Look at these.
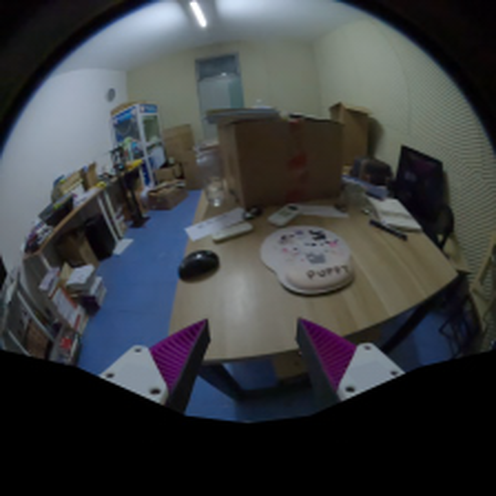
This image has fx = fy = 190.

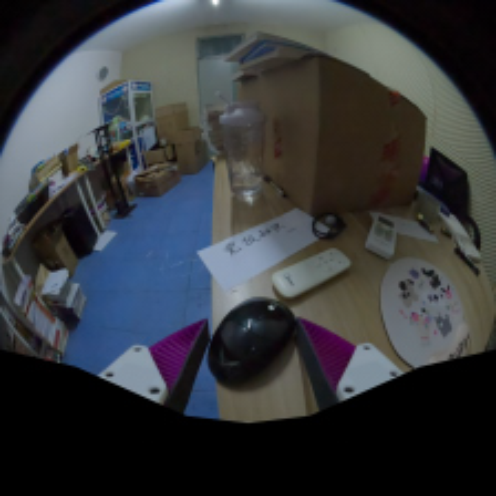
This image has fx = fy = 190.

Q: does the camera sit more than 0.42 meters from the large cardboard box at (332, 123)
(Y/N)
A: N
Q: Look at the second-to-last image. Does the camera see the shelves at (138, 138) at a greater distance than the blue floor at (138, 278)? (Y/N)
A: Y
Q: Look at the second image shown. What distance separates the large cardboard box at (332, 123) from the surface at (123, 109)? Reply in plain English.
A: The distance from the large cardboard box at (332, 123) to the surface at (123, 109) is 3.24 meters.
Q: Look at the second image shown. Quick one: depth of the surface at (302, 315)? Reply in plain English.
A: Seen from the camera, the surface at (302, 315) lies at a depth of 0.21 meters.
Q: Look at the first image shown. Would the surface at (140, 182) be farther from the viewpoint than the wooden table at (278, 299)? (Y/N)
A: Y
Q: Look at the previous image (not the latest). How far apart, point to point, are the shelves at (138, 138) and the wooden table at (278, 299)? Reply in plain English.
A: The 3D distance between the shelves at (138, 138) and the wooden table at (278, 299) comes to 3.50 meters.
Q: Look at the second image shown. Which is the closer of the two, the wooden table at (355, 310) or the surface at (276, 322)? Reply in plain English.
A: Of the wooden table at (355, 310) and the surface at (276, 322), nearest the camera position is the surface at (276, 322).
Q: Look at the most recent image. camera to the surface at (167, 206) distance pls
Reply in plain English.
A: The range from the camera to the surface at (167, 206) is 2.05 meters.
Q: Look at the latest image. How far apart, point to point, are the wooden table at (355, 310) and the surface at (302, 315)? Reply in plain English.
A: A string stretched from the wooden table at (355, 310) to the surface at (302, 315) would measure 0.07 meters.
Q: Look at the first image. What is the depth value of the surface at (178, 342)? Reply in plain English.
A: Relative to the camera, the surface at (178, 342) sits at a depth of 0.11 meters.
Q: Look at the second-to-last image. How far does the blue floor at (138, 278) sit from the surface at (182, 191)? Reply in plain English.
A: Measured point to point, the surface at (182, 191) and the blue floor at (138, 278) are 1.75 meters apart.
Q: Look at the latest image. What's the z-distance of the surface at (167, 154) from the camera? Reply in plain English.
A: Along the camera's viewing axis, the surface at (167, 154) is 2.51 meters out.
